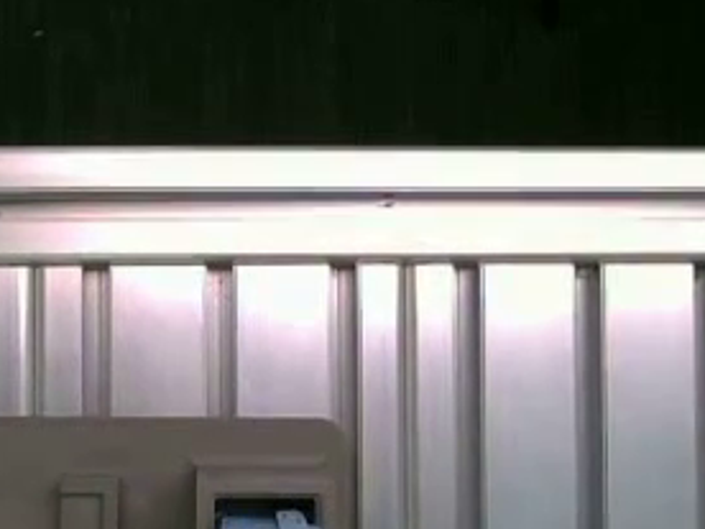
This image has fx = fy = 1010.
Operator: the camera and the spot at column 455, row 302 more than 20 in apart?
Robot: no
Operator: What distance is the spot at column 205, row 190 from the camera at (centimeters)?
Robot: 32.2 cm
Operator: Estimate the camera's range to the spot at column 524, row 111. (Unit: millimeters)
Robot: 1183 mm
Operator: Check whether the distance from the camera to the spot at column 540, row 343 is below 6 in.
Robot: no
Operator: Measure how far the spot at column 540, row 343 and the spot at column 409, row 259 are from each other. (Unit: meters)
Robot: 0.050 m
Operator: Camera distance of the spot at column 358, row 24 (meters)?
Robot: 1.165 m
